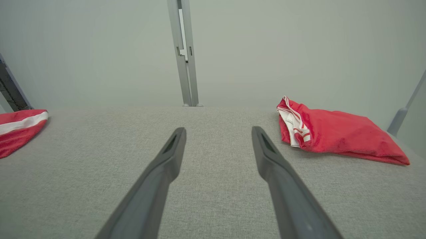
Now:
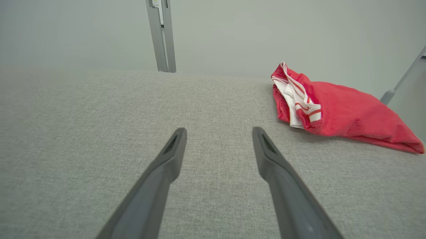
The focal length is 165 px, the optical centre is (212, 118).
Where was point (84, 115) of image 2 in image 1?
[140, 142]
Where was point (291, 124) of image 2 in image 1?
[291, 145]
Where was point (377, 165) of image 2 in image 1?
[363, 174]
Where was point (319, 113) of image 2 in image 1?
[308, 135]
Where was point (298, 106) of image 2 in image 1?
[295, 130]
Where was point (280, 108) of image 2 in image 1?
[283, 132]
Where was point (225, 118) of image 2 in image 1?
[241, 141]
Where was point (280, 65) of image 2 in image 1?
[283, 98]
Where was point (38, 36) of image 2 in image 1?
[89, 81]
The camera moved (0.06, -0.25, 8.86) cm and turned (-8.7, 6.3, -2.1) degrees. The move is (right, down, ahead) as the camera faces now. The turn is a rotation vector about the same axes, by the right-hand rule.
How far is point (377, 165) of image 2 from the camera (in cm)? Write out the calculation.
Same point in image 1: (363, 174)
Lens distortion: too large to triangulate
Depth ≈ 19.4 cm
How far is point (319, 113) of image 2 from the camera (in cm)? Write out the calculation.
Same point in image 1: (308, 135)
Lens distortion: small
Without the rotation = (308, 135) rotated by (8.7, -6.3, 2.1) degrees = (284, 113)
Shift in x = 284 - 319 = -35 px
Pixels from centre = 284 - 212 = 72 px
Depth = (focal length · move right - pixels from centre · move ahead) / shift = (165 · 0.06 - 72 · 8.86) / (-35) = (9.9 - 637.92) / (-35) = -628.02 / (-35) = 17.9 cm
